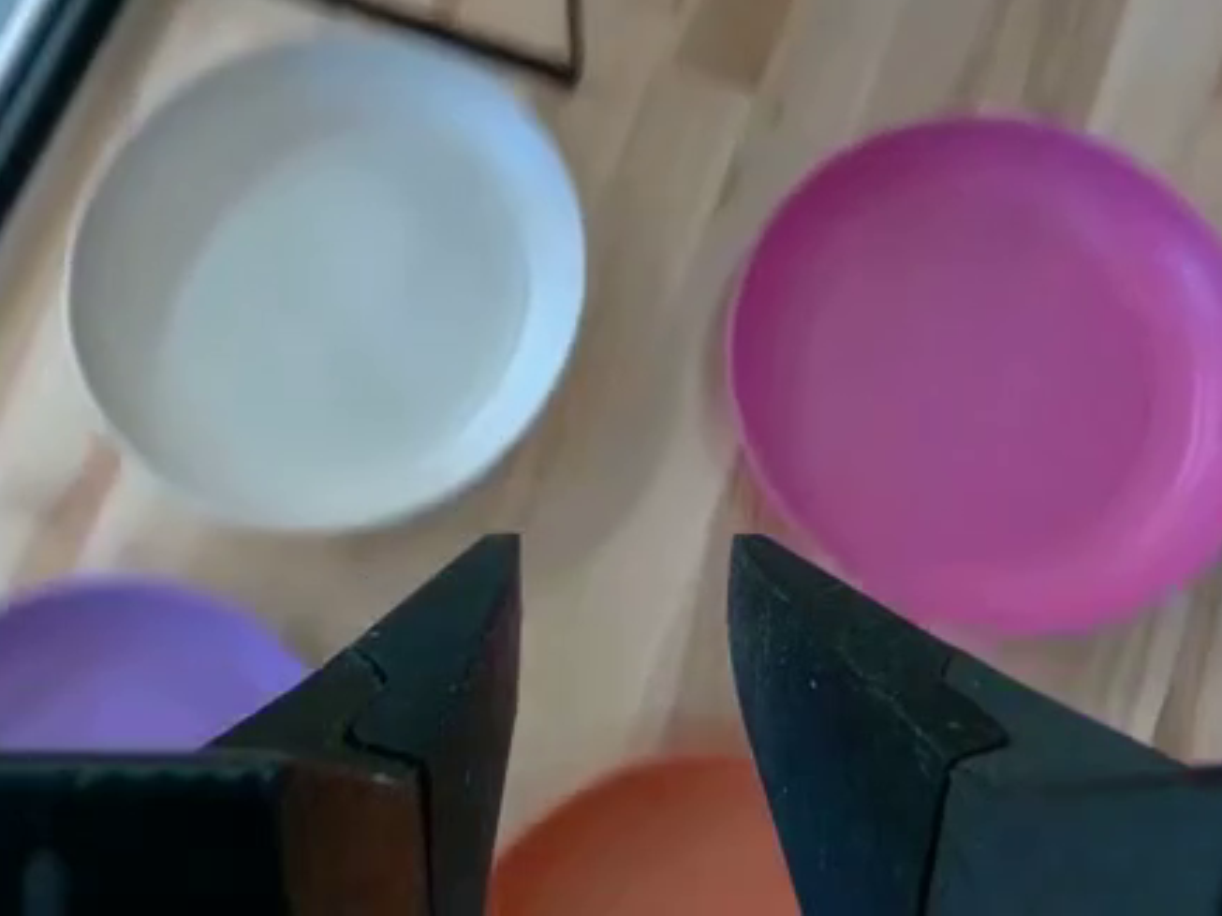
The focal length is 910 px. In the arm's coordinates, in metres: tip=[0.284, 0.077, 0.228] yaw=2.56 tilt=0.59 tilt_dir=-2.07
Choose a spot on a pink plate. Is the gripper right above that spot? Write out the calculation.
Pink plate: at (1001, 349)
Spot straight below the gripper: (621, 619)
Offset right in the picture ≈ 0.151 m
Offset up in the picture ≈ 0.102 m
Picture right, in the arm's axes = (cos(yaw), sin(yaw)) = (cos(2.56), sin(2.56)) = (-0.836, 0.549)
Picture up, in the arm's axes = (-sin(yaw), cos(yaw)) = (-0.549, -0.836)
Move = offset right * picture right + offset up * picture up = 0.151 * (-0.836, 0.549) + 0.102 * (-0.549, -0.836) = (-0.182, -0.002) m
New position = tip + move = (0.284, 0.077) + (-0.182, -0.002) = (0.102, 0.075) m
Length of the move = sqrt((-0.182)^2 + (-0.002)^2) = 0.182 m
Lined up (within 0.02 m)? 0.182 >= 0.02, so no
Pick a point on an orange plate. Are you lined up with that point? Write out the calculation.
Orange plate: at (655, 847)
Spot straight below the gripper: (621, 619)
Offset right in the picture ≈ 0.010 m
Offset up in the picture ≈ -0.079 m
Picture right, in the arm's axes = (cos(yaw), sin(yaw)) = (cos(2.56), sin(2.56)) = (-0.836, 0.549)
Picture up, in the arm's axes = (-sin(yaw), cos(yaw)) = (-0.549, -0.836)
Move = offset right * picture right + offset up * picture up = 0.010 * (-0.836, 0.549) + (-0.079) * (-0.549, -0.836) = (0.035, 0.072) m
New position = tip + move = (0.284, 0.077) + (0.035, 0.072) = (0.319, 0.149) m
Length of the move = sqrt(0.035^2 + 0.072^2) = 0.080 m
Lined up (within 0.02 m)? 0.080 >= 0.02, so no
